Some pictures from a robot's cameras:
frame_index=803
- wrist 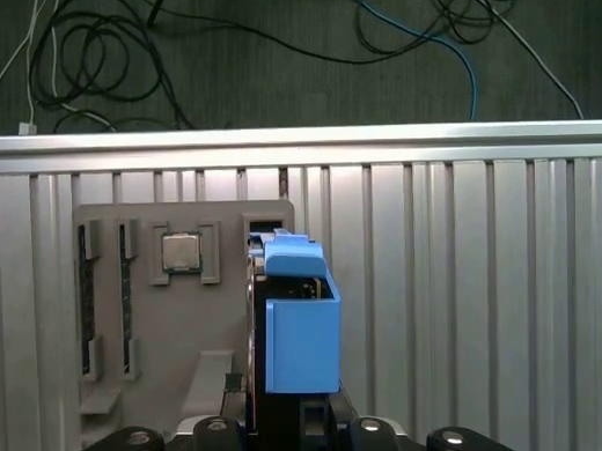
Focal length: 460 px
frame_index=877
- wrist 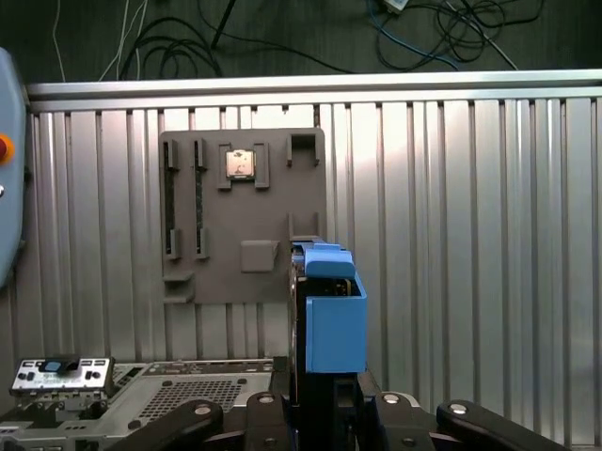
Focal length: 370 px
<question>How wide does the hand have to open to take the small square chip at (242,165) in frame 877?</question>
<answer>About 3.5cm, judging by the image.</answer>
